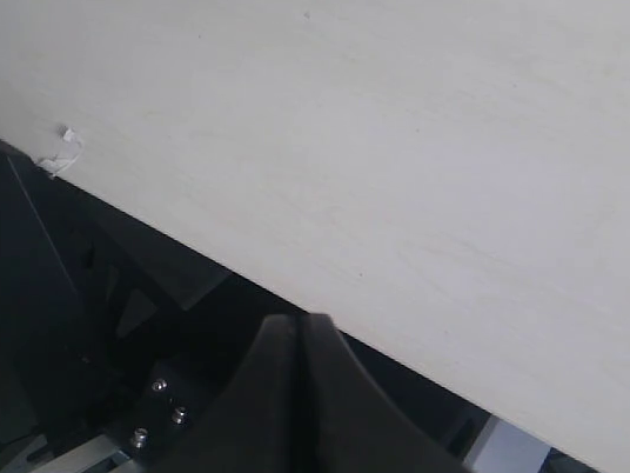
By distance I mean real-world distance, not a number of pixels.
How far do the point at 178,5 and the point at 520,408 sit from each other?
14.18 inches

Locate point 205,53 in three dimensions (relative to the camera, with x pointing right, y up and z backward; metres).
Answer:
(-0.081, 0.135, -0.419)

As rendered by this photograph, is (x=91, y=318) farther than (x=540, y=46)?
Yes

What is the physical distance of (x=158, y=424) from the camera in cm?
38.4

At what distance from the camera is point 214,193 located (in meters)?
0.42

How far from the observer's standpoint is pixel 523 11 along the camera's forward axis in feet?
1.11

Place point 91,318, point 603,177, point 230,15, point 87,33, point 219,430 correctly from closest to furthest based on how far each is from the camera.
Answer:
point 219,430 < point 603,177 < point 230,15 < point 87,33 < point 91,318

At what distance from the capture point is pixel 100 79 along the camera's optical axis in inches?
17.97

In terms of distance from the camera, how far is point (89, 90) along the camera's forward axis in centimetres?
46.1

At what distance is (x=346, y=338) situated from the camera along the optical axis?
0.39 metres

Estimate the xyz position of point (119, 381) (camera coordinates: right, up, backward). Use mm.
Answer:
(-170, -125, -508)

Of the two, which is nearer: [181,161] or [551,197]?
[551,197]

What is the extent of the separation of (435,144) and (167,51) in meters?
0.22

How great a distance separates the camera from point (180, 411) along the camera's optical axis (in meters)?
0.40

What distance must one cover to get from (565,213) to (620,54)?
9.1 centimetres

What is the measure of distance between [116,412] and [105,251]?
0.14 meters

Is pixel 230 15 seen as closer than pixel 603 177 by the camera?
No

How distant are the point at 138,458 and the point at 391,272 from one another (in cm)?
19.4

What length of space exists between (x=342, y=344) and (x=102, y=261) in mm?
485

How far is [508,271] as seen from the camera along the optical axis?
34.9 cm

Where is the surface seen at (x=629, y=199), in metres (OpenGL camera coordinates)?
(0.170, 0.021, -0.324)

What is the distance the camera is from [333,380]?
0.299ft

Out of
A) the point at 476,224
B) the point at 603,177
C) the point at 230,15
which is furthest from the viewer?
the point at 230,15
